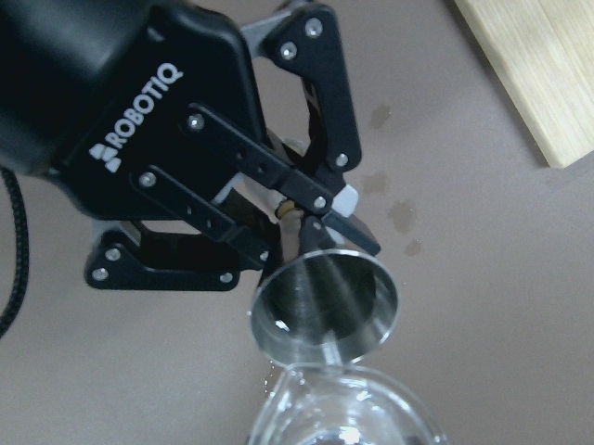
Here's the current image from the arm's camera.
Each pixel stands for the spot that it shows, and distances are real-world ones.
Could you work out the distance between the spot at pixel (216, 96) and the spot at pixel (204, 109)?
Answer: 0.5 centimetres.
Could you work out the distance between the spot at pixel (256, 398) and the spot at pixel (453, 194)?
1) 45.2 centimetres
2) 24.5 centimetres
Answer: 2
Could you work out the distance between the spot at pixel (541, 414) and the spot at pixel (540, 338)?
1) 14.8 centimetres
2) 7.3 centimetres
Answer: 2
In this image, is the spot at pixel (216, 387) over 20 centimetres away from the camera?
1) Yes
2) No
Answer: 1
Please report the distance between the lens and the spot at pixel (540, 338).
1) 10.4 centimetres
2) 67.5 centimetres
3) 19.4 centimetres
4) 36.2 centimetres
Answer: 4
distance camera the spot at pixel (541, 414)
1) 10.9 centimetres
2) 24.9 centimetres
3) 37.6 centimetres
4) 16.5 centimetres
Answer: 3
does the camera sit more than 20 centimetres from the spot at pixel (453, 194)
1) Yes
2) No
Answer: 1
